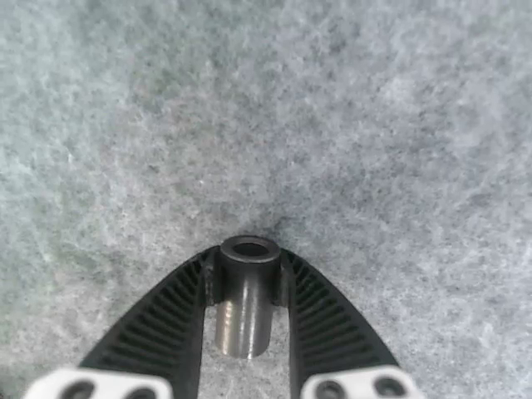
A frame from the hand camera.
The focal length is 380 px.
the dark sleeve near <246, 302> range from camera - 0.112 m.
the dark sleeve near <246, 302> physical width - 0.016 m.
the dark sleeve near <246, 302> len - 0.038 m.
